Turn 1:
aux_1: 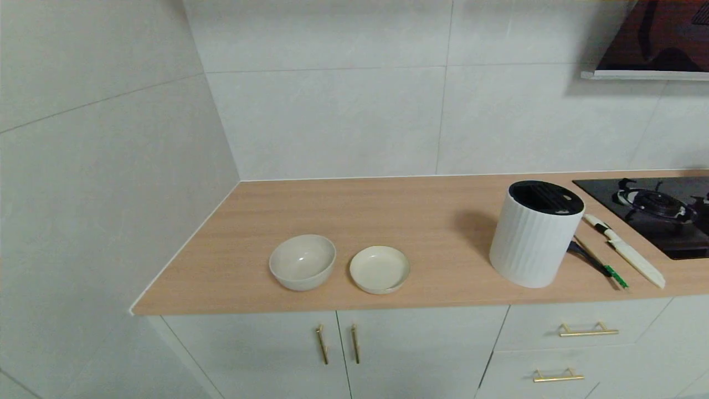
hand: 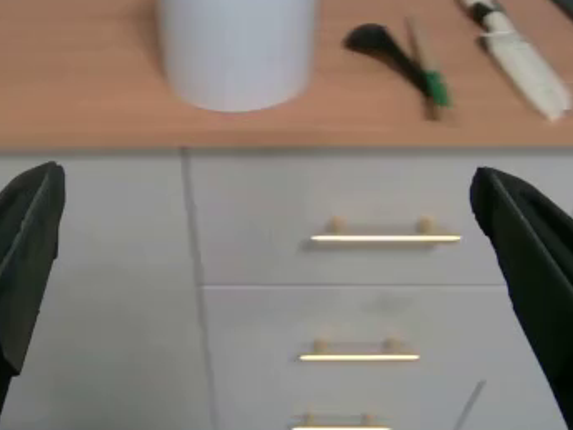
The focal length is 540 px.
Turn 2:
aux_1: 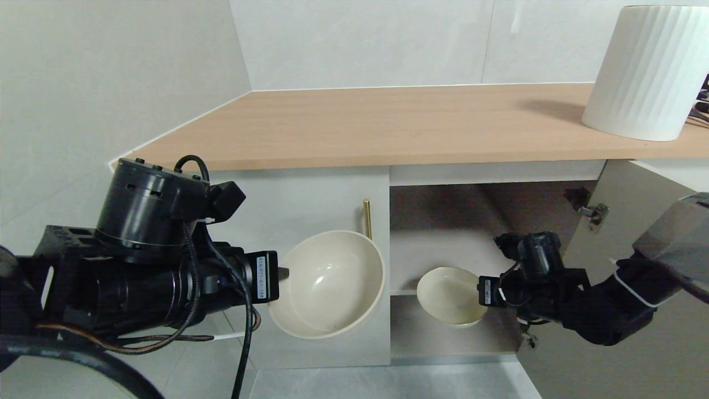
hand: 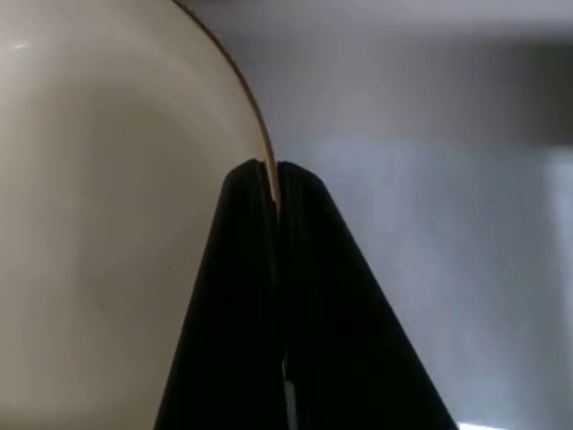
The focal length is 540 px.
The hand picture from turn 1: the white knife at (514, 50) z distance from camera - 489 mm
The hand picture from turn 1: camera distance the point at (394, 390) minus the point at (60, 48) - 246 mm
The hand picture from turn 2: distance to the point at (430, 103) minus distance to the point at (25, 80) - 257 mm
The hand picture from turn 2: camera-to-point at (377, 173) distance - 441 mm
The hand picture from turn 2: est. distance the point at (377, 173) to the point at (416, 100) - 64 mm
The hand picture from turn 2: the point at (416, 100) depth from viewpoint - 427 mm
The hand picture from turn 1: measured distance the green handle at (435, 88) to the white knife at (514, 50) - 113 mm
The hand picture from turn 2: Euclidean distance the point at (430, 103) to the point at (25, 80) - 326 mm
